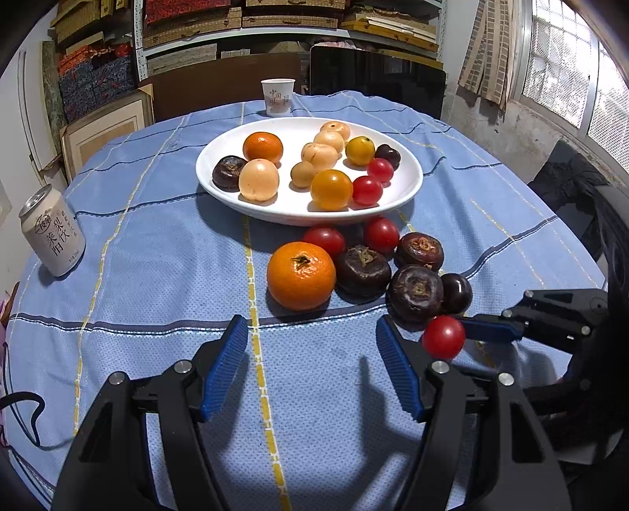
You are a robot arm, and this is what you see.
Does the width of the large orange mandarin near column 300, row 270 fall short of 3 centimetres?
No.
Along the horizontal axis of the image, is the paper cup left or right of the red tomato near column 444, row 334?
Left.
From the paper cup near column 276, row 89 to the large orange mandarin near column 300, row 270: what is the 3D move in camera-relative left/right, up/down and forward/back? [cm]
6.5 centimetres to the right, 35.4 centimetres down, 26.3 centimetres back.
